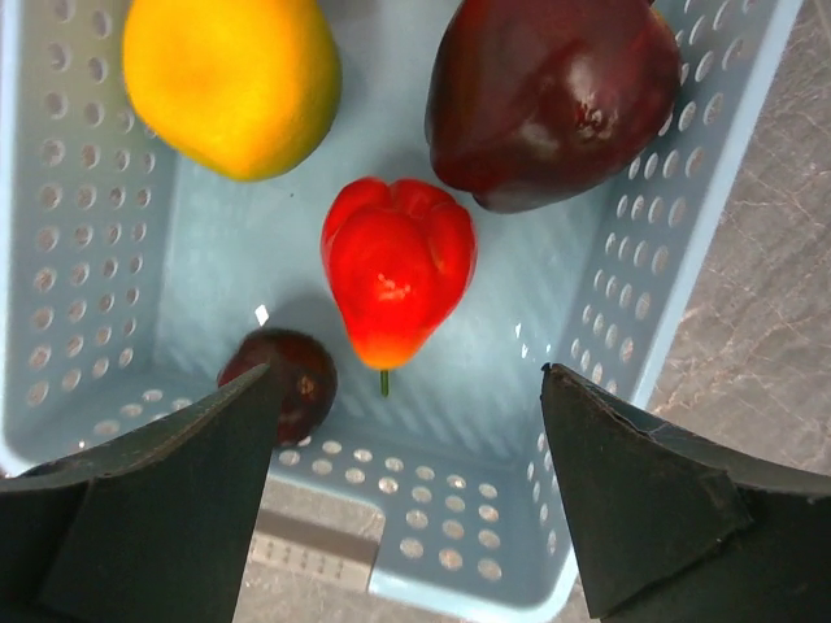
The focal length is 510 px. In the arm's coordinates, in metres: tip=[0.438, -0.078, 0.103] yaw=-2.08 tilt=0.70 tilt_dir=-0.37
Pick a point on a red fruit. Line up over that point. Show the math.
Red fruit: pixel (396, 273)
Where the gripper would land: (422, 338)
Gap right in the image ≈ -0.007 m
Gap up in the image ≈ 0.026 m
Image right, in the arm's axes = (cos(yaw), sin(yaw)) = (cos(-2.08), sin(-2.08)) = (-0.487, -0.873)
Image up, in the arm's axes = (-sin(yaw), cos(yaw)) = (0.873, -0.487)
Move = gap right × image right + gap up × image up = -0.007 × (-0.487, -0.873) + 0.026 × (0.873, -0.487) = (0.026, -0.007) m
Target = tip + move = (0.438, -0.078) + (0.026, -0.007) = (0.464, -0.085) m
Length of the move = √(0.026² + (-0.007)²) = 0.027 m
Already lined up (within 0.02 m)? 0.027 ≥ 0.02, so no
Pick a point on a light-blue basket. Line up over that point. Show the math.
Light-blue basket: pixel (623, 351)
Where the gripper would land: (422, 338)
Gap right in the image ≈ 0.067 m
Gap up in the image ≈ 0.002 m
Image right, in the arm's axes = (cos(yaw), sin(yaw)) = (cos(-2.08), sin(-2.08)) = (-0.487, -0.873)
Image up, in the arm's axes = (-sin(yaw), cos(yaw)) = (0.873, -0.487)
Move = gap right × image right + gap up × image up = 0.067 × (-0.487, -0.873) + 0.002 × (0.873, -0.487) = (-0.031, -0.059) m
Target = tip + move = (0.438, -0.078) + (-0.031, -0.059) = (0.407, -0.137) m
Length of the move = √((-0.031)² + (-0.059)²) = 0.067 m
Already lined up (within 0.02 m)? 0.067 ≥ 0.02, so no
